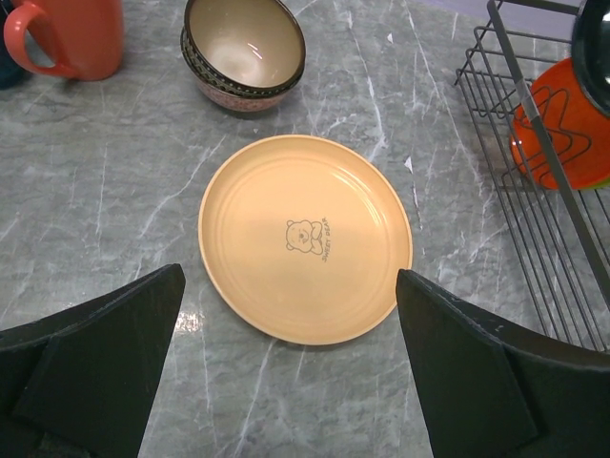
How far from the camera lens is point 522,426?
65 mm

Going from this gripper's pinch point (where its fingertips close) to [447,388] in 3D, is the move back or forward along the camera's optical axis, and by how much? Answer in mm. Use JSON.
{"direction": "back", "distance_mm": 54}

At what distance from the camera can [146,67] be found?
0.379 metres

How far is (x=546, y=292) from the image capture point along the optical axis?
421 millimetres

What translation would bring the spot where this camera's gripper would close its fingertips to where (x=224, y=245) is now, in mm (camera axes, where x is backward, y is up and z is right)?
(-178, 5, -64)

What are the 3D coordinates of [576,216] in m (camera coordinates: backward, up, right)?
(-0.320, 0.013, 0.236)

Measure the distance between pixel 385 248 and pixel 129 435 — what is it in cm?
29.6

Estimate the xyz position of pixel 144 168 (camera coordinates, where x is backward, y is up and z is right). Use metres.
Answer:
(-0.341, 0.058, -0.146)

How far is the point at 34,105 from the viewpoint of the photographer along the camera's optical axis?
0.333m

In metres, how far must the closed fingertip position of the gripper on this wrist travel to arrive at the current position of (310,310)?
0.194

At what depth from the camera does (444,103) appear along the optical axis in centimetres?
48.5

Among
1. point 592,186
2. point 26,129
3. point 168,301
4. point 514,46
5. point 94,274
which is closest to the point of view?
point 168,301

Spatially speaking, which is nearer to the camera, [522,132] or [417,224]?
[417,224]

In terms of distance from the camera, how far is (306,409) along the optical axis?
307 millimetres

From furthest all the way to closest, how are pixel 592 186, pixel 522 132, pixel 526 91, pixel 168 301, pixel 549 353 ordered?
pixel 522 132, pixel 592 186, pixel 526 91, pixel 168 301, pixel 549 353

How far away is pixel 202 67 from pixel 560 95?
395 mm

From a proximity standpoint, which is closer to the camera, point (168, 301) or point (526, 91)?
point (168, 301)

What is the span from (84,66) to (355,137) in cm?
27.6

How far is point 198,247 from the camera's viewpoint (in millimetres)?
329

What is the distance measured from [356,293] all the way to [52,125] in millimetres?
314

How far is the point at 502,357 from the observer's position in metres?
0.070

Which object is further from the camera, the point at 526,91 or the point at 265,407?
the point at 526,91

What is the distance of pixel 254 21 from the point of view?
367 millimetres

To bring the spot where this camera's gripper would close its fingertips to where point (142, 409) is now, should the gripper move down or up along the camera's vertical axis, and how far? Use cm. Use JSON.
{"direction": "down", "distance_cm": 3.7}

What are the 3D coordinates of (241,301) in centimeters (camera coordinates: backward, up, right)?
(-31.5, -5.9, -5.2)

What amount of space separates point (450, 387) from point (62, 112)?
0.385 metres

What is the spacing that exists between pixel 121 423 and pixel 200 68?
29.3 cm
